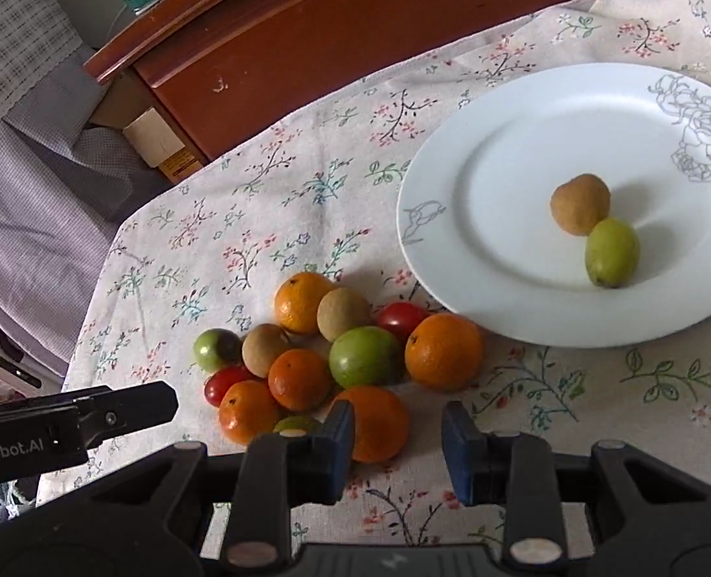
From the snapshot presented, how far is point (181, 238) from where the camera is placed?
1.340ft

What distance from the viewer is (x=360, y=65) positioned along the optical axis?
15.03 inches

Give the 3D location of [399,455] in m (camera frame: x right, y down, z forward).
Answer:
(0.018, 0.070, 0.192)

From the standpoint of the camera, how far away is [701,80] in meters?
0.22

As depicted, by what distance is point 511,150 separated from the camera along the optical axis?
264mm

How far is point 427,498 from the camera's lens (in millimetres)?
175

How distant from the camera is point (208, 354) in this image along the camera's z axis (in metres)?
0.26

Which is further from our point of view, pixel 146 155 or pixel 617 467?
pixel 146 155

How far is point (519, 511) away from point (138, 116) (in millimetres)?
694

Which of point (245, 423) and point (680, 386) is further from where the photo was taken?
point (245, 423)

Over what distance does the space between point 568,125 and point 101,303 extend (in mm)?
411

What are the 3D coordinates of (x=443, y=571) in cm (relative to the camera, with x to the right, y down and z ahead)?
(1.0, 3.5, 5.2)

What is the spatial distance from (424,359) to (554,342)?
5.2 centimetres

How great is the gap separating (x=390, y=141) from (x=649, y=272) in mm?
210

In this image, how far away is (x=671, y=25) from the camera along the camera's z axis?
10.25 inches

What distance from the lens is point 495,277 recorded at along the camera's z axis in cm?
21.2

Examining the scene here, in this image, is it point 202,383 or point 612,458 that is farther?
point 202,383

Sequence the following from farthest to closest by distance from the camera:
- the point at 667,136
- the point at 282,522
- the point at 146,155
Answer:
the point at 146,155
the point at 667,136
the point at 282,522

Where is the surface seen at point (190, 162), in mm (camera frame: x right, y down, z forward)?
(-226, -170, 613)

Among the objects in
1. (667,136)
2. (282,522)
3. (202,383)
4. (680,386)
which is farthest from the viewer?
(202,383)

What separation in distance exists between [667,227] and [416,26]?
268 millimetres

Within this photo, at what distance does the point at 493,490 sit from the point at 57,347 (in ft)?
2.39

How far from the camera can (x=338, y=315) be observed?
0.754 feet
